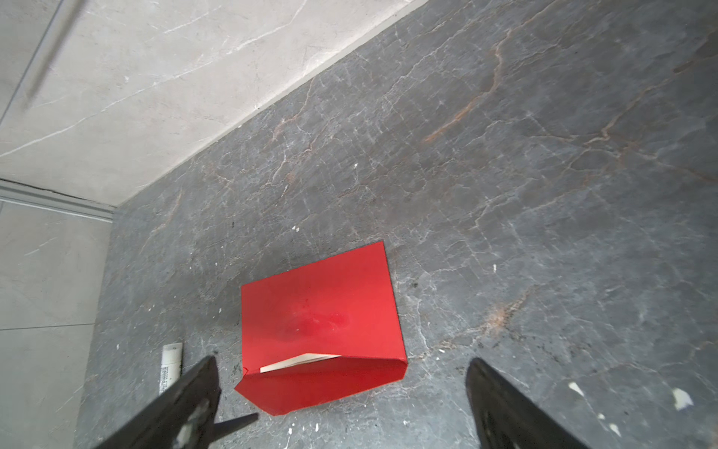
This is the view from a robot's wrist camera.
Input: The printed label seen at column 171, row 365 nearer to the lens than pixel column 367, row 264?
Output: no
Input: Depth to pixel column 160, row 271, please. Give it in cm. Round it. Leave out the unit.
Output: 49
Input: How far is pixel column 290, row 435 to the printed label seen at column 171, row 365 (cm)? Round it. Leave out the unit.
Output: 23
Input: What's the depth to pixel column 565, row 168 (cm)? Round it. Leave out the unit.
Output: 20
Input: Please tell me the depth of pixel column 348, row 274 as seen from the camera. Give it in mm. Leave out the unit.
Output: 276
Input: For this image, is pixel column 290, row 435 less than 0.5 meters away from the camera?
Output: yes
